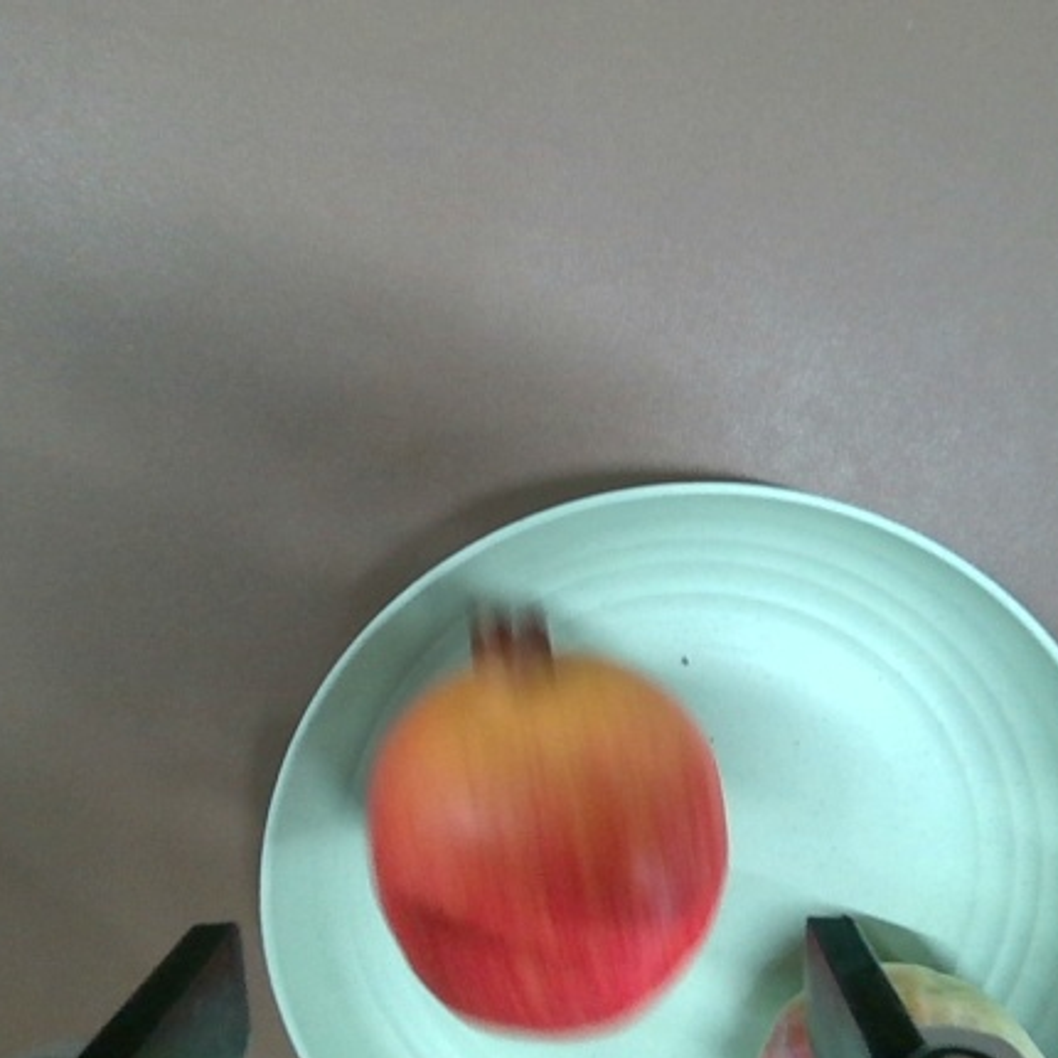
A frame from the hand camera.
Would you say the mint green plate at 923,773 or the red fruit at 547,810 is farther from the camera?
mint green plate

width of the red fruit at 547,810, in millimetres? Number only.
72

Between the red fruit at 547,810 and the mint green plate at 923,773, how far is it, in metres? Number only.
0.123

